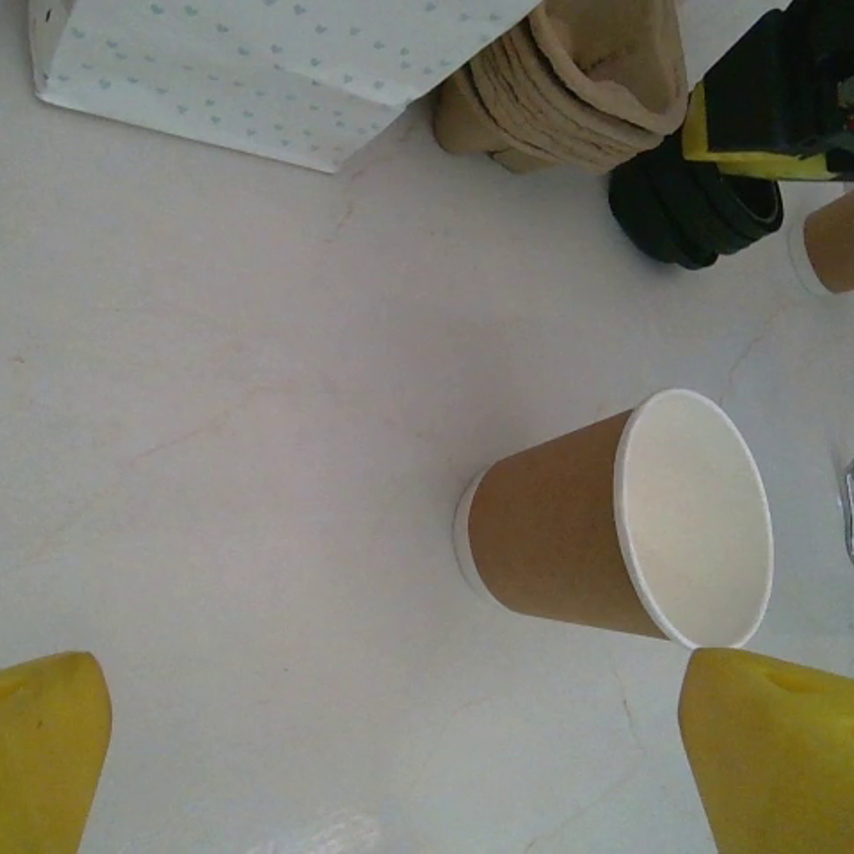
Which side of the frame, right or left, is free of the white bag seen at (257, 72)?
A. right B. left
Answer: A
Hit the white bag seen at (257, 72) sideways toward the farthest side edge of the frame. Which way is that, right or left?
A. left B. right
Answer: B
